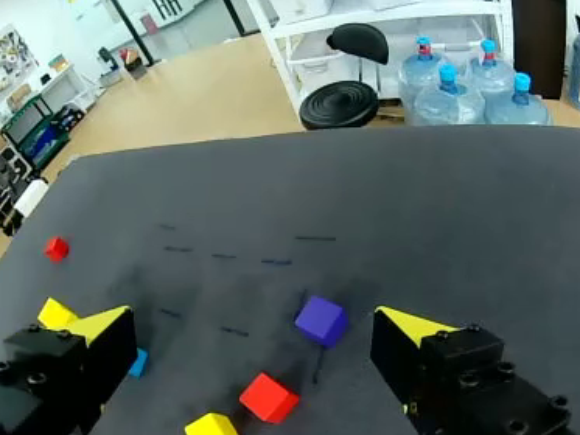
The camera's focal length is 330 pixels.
> Depth-wise, how much farther is point (19, 78) than the purple cube at (319, 319)? Give it in m. Format: JSON
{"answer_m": 2.60}
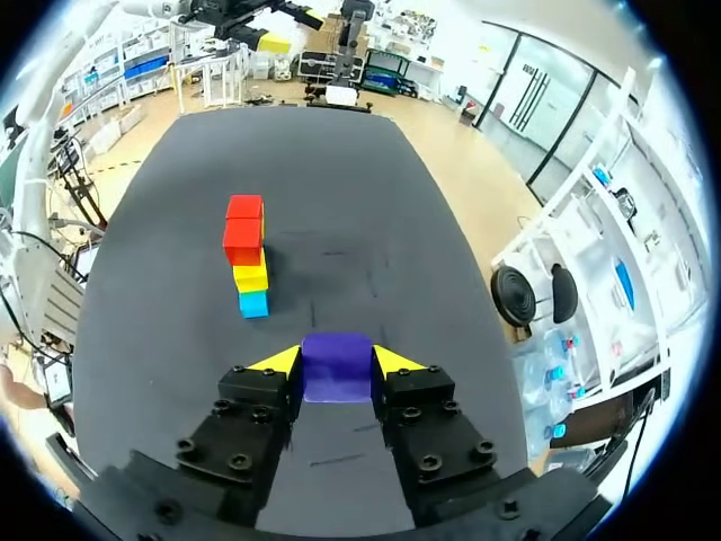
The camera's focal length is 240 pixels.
> Depth-wise, how much farther is point (287, 185) than point (167, 225)? Give it in m. Format: JSON
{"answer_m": 0.09}
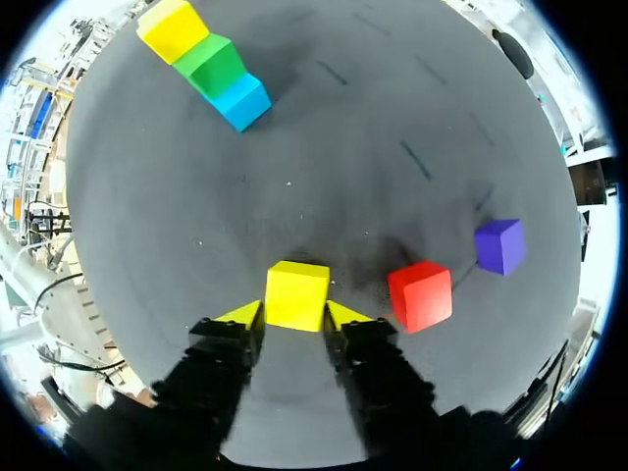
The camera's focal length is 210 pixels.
> Depth-wise, how much farther is point (183, 149) than the loose yellow cube at (296, 294)? Give it in m. Format: JSON
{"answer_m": 0.04}
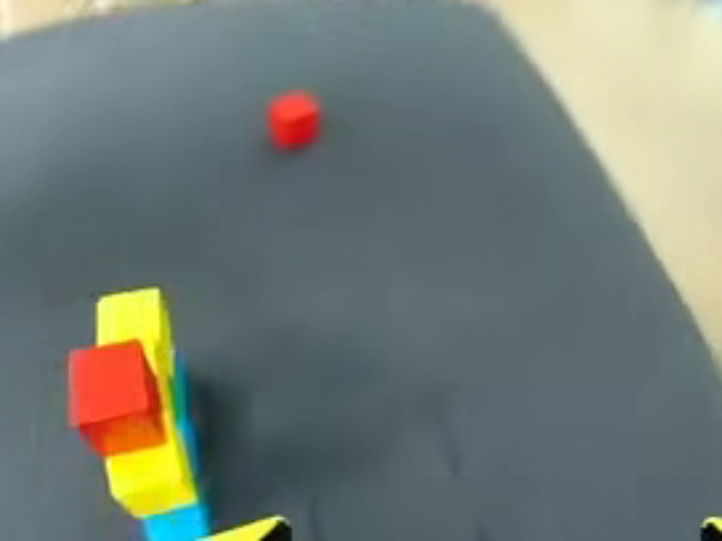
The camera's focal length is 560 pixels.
> Depth-wise, how much farther is point (603, 94) than point (195, 213)? Give it in m. Format: JSON
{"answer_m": 1.68}
